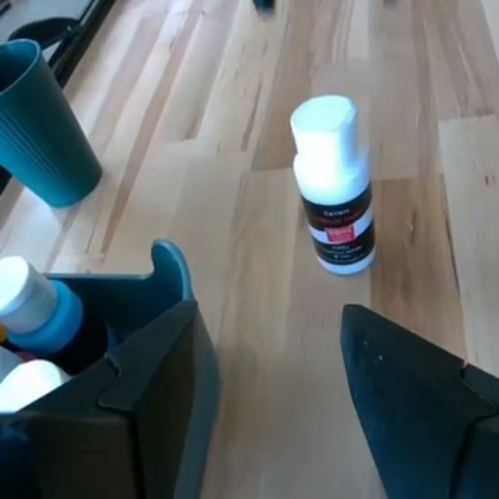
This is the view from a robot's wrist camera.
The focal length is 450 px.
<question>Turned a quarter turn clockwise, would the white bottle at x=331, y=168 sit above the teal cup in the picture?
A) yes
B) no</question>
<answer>B)</answer>
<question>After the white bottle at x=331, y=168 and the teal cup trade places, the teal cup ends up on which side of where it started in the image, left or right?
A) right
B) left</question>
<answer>A)</answer>
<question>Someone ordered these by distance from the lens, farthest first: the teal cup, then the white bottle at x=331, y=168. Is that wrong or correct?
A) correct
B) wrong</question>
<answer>A)</answer>
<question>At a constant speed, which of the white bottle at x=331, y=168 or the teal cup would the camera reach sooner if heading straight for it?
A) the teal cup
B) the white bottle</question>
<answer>B)</answer>
